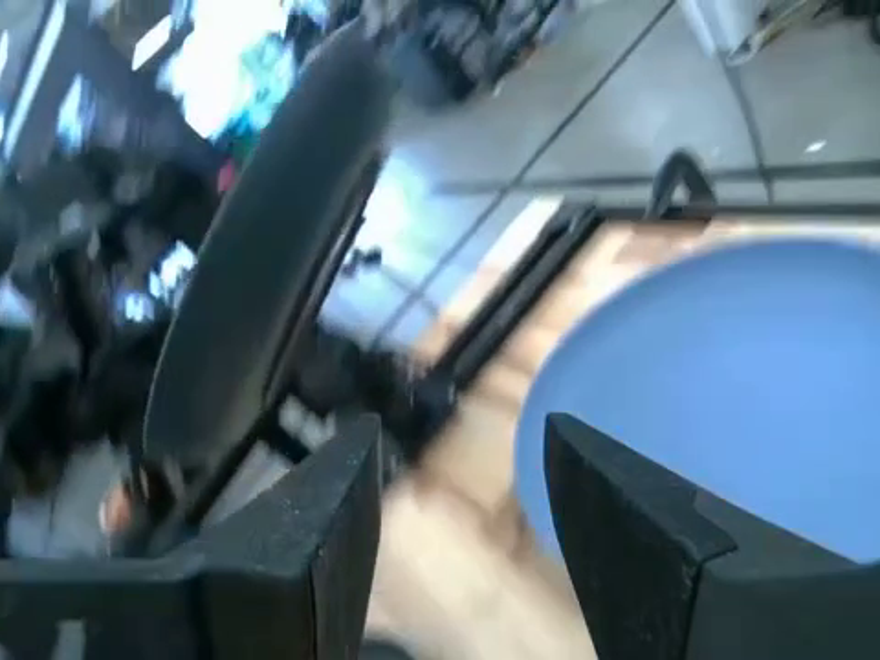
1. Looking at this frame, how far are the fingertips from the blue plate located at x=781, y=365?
The fingertips are 0.221 m from the blue plate located at x=781, y=365.
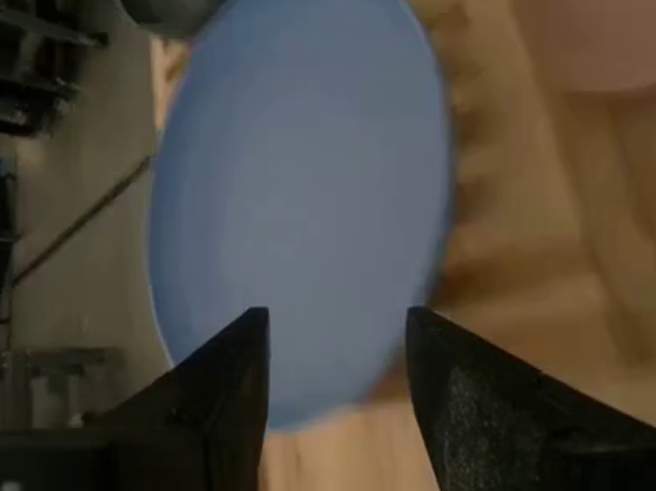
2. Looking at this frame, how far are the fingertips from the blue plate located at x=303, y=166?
The fingertips are 0.141 m from the blue plate located at x=303, y=166.
